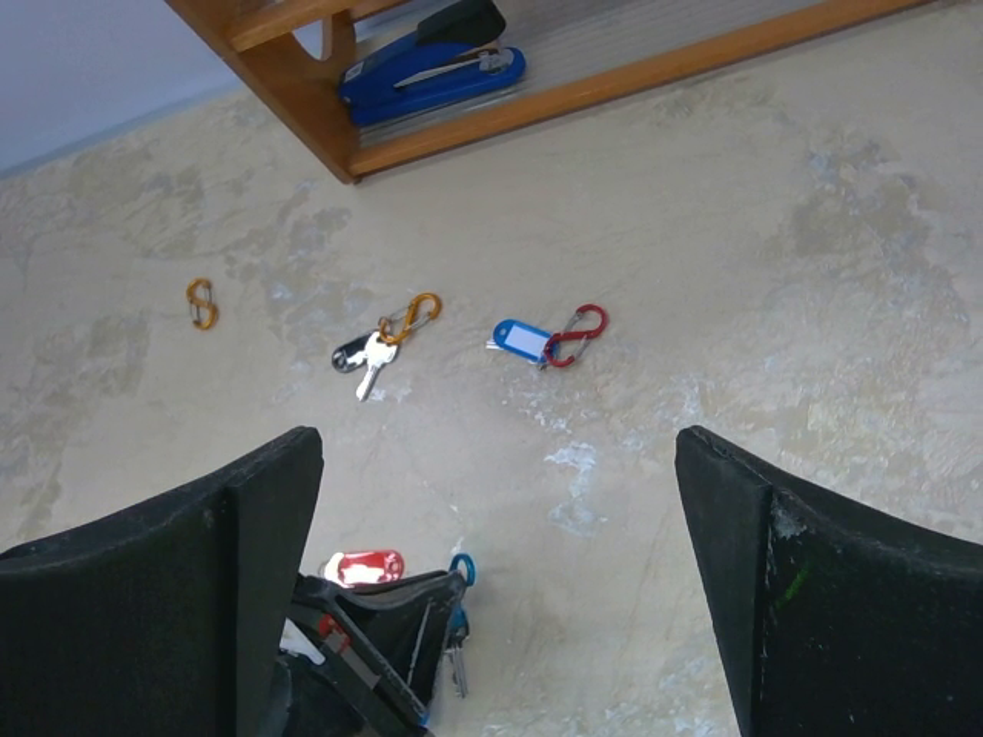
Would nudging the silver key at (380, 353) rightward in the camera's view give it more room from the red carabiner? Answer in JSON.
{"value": "no"}
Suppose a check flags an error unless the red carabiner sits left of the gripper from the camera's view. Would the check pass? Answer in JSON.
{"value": "no"}
